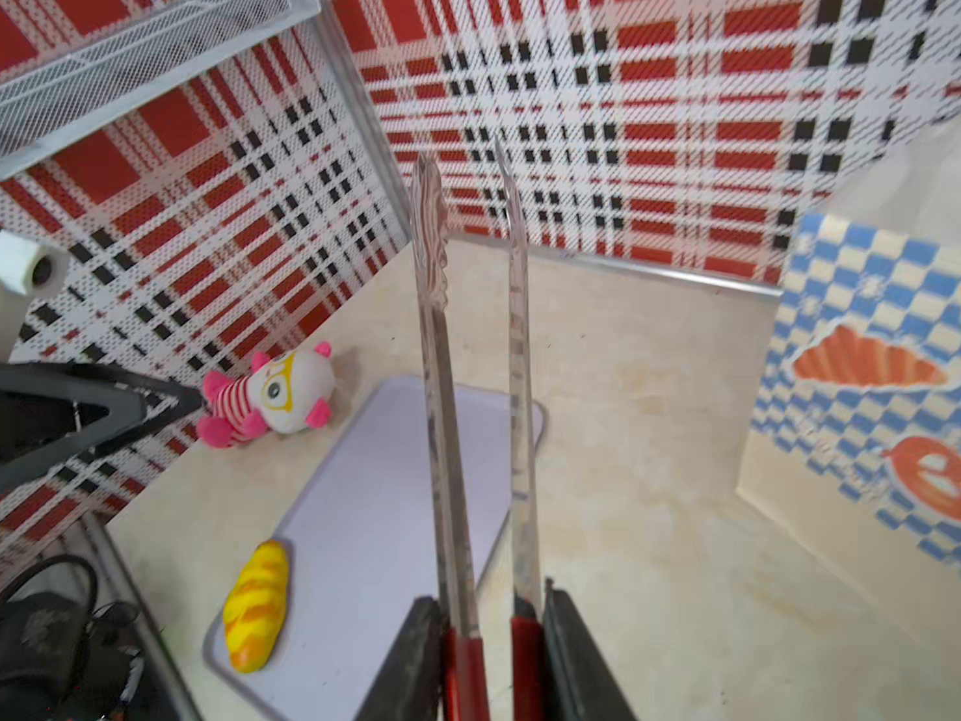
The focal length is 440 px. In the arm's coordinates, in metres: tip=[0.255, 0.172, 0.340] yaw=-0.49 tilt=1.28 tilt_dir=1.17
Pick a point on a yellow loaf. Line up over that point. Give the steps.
Yellow loaf: at (255, 608)
Going straight down, the gripper lands at: (486, 631)
Error right in the picture: about -0.320 m
Error up in the picture: about 0.135 m
Picture right, in the arm's axes = (cos(yaw), sin(yaw)) = (cos(-0.49), sin(-0.49)) = (0.882, -0.471)
Picture up, in the arm's axes = (-sin(yaw), cos(yaw)) = (0.471, 0.882)
Move = error right * picture right + error up * picture up = -0.320 * (0.882, -0.471) + 0.135 * (0.471, 0.882) = (-0.219, 0.270) m
Target = tip + move = (0.255, 0.172) + (-0.219, 0.270) = (0.036, 0.442) m
Distance to move = sqrt((-0.219)^2 + 0.270^2) = 0.348 m
Lined up already (within 0.02 m)? 0.348 >= 0.02, so no
